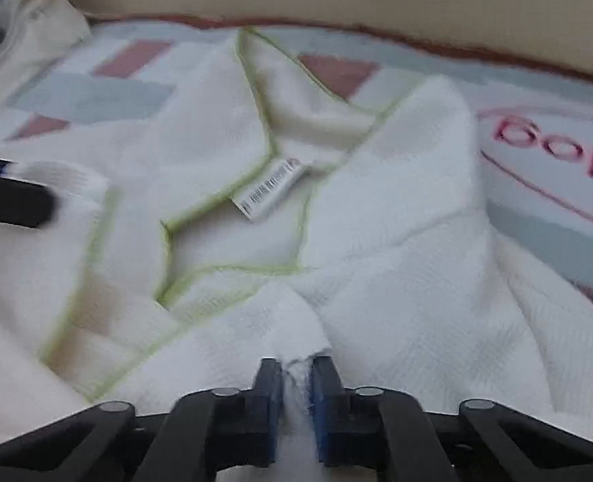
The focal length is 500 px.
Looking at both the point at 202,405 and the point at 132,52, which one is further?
the point at 132,52

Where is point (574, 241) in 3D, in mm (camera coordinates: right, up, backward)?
(125, 1, -204)

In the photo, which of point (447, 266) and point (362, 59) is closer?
point (447, 266)

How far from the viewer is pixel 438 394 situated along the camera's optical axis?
13.1 cm

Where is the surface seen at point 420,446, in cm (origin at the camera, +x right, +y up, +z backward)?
(2.0, -3.2, -7.4)

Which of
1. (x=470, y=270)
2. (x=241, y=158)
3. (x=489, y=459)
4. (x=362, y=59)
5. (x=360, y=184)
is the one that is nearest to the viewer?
(x=489, y=459)

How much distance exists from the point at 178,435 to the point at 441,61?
0.316 metres

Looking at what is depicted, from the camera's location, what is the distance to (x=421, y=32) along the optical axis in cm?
35.6

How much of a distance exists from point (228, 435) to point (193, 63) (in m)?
0.368

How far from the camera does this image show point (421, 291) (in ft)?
0.492

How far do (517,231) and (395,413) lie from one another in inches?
6.11

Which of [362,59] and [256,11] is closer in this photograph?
[362,59]

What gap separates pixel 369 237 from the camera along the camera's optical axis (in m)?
0.177

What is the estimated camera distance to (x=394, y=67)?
327mm

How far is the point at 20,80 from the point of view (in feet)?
1.537

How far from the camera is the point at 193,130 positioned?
0.279 m

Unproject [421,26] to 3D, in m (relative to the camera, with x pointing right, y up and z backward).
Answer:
(0.095, 0.164, -0.351)

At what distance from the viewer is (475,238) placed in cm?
15.7

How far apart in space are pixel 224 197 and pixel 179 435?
17.4cm

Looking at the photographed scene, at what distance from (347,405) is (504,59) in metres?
0.302

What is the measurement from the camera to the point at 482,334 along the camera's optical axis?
0.139 meters

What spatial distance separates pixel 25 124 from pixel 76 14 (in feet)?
0.673

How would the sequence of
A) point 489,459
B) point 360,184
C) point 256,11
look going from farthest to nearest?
point 256,11, point 360,184, point 489,459
